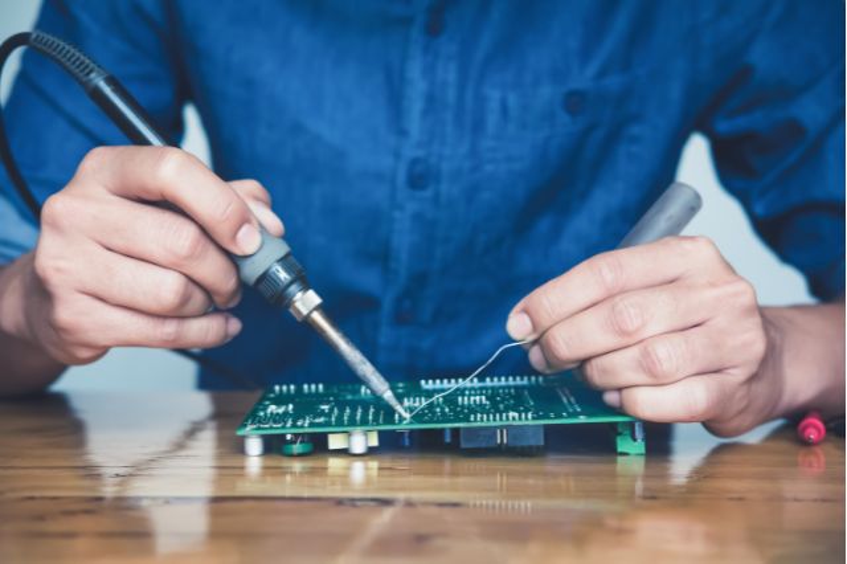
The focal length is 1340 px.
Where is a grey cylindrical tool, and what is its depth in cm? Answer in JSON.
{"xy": [665, 216], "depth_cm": 54.4}
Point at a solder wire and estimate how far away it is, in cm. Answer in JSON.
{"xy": [470, 376], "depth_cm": 55.8}
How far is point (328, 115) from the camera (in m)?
0.702
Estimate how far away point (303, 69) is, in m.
0.701
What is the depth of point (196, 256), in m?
0.517
